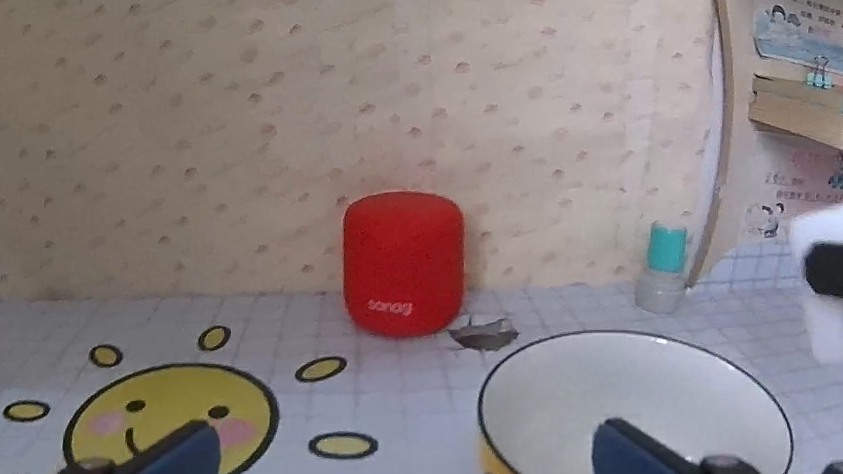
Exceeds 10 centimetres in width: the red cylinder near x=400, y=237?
no
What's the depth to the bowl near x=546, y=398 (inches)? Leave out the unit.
8.6
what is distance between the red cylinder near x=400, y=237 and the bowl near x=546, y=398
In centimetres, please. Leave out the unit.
14.8
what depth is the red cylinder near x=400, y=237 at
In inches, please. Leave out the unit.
13.1
